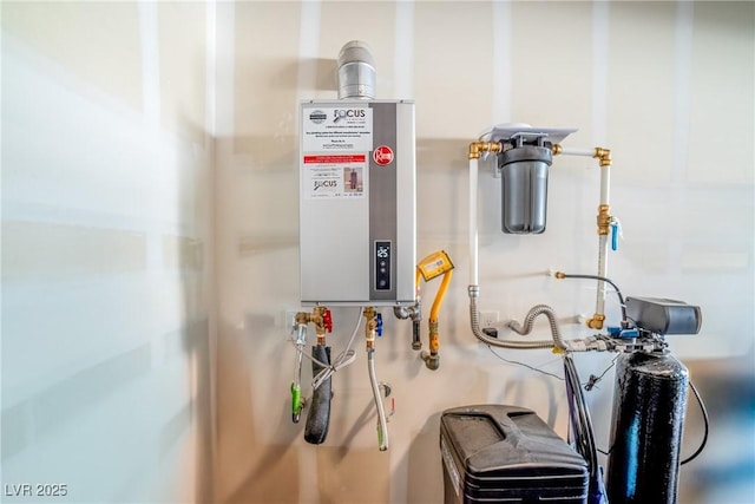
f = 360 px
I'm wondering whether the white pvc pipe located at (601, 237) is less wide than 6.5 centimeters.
yes

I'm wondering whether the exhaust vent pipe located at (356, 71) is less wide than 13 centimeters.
yes

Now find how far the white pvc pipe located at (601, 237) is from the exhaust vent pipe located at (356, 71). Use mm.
922 millimeters

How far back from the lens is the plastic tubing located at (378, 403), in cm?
107 centimeters

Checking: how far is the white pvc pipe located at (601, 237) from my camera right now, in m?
1.17 meters

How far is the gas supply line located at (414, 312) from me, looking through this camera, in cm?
111 centimeters

